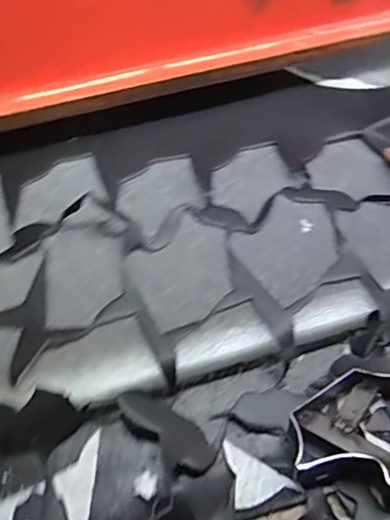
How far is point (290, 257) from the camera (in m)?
0.614
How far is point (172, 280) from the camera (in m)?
0.596
